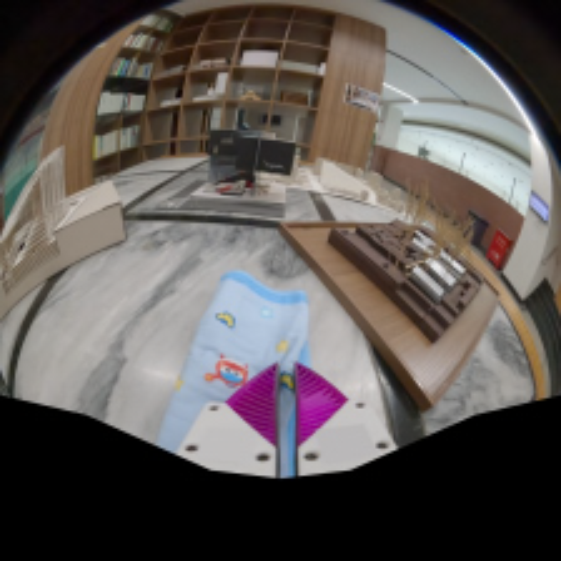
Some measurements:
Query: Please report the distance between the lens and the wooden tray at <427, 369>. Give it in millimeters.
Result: 224
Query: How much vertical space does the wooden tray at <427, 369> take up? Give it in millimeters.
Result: 20
